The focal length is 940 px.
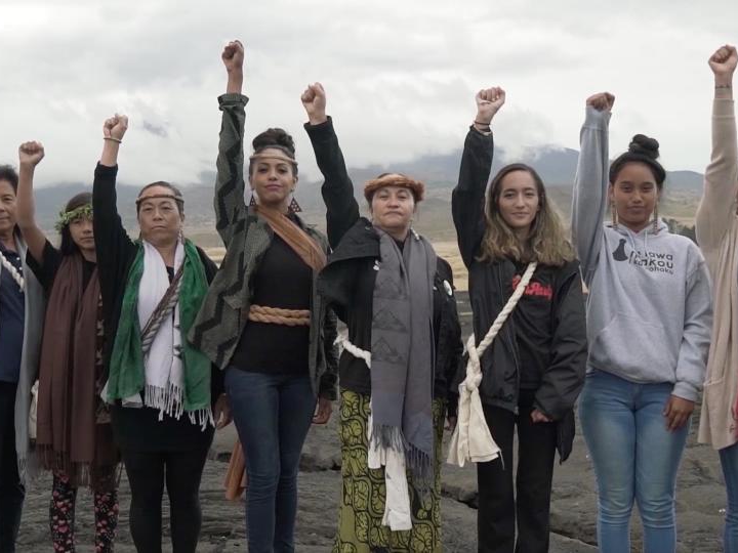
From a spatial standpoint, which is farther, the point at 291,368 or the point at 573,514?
the point at 573,514

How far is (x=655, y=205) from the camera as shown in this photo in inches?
160

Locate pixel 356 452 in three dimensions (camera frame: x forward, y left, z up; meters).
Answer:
(4.00, 0.05, -0.75)

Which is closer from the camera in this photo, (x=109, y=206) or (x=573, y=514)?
(x=109, y=206)

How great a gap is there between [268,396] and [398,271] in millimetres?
782

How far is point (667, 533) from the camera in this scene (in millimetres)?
3865

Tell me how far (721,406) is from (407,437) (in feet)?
4.25

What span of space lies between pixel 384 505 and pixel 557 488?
357 cm

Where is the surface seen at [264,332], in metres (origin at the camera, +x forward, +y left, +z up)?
(4.06, 0.45, -0.24)

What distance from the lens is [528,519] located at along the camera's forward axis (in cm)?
391

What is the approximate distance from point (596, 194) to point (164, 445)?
216 centimetres

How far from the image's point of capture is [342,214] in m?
4.09

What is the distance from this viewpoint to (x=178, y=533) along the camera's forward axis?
421 cm

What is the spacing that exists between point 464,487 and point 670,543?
136 inches

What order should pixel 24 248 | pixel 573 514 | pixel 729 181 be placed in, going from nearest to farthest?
pixel 729 181 < pixel 24 248 < pixel 573 514

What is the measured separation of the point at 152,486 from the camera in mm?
4130

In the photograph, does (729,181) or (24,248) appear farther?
(24,248)

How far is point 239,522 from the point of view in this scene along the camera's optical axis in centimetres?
593

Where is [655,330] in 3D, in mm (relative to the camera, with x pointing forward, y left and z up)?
(3869, -1188, -223)

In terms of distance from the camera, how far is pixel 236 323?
4.04 m

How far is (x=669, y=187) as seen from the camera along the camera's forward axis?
13.7 ft

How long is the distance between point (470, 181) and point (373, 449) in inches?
46.8

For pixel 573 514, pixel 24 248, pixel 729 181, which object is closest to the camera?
pixel 729 181
